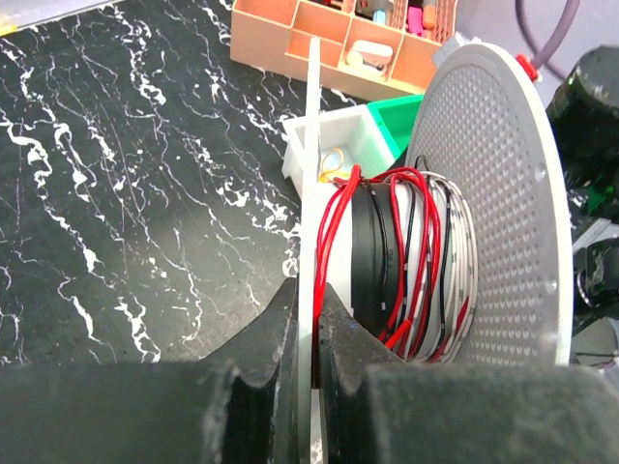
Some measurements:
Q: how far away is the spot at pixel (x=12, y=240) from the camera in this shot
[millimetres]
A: ~474 millimetres
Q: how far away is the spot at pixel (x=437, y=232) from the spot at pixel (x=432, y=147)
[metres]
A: ~0.059 metres
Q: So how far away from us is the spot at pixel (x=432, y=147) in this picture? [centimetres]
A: ~19.6 centimetres
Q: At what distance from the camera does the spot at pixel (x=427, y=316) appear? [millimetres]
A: ~153 millimetres
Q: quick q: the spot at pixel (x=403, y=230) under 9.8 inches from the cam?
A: yes
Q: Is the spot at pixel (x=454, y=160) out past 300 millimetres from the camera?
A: no
